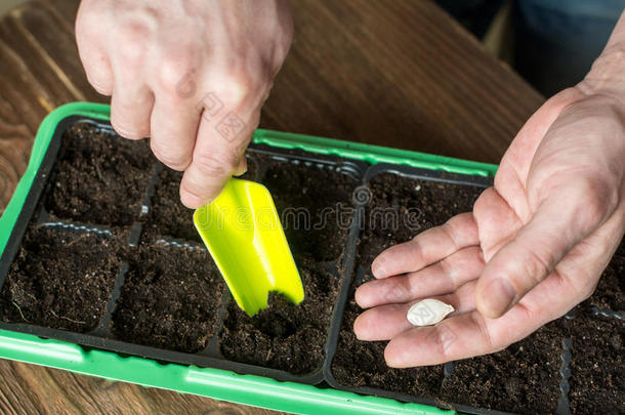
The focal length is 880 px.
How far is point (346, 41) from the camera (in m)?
0.528
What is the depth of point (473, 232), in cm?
42.8
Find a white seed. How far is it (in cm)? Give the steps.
Position in the image: (428, 312)
Endpoints: (406, 317), (453, 307)
Apparent span = √((453 − 406)² + (317 − 307)²) = 48 px
Actual span ≈ 2.2 cm
Depth = focal length × actual span / apparent span = 880 × 2.2 / 48 = 40.3 cm
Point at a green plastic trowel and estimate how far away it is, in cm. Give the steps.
Position in the image: (249, 245)
Endpoints: (223, 188), (266, 304)
Apparent span = √((266 − 223)² + (304 − 188)²) = 124 px
Actual span ≈ 6.0 cm
Depth = focal length × actual span / apparent span = 880 × 6.0 / 124 = 42.6 cm
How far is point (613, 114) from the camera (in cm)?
38.7
